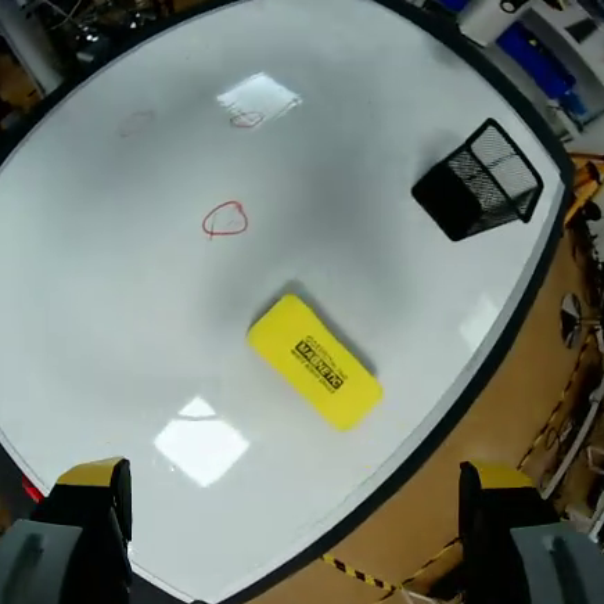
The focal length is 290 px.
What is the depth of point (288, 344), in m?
0.209
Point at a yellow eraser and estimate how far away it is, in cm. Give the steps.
Pixel: (290, 335)
Edges: (267, 313), (366, 412)
Size in the image = sqrt((366 - 267)**2 + (412 - 313)**2) = 140 px
Actual size ~ 10.7 cm
Depth = focal length * actual size / size in the image = 290 * 10.7 / 140 = 22.2 cm
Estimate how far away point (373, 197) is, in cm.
24.1
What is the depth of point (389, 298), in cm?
24.6
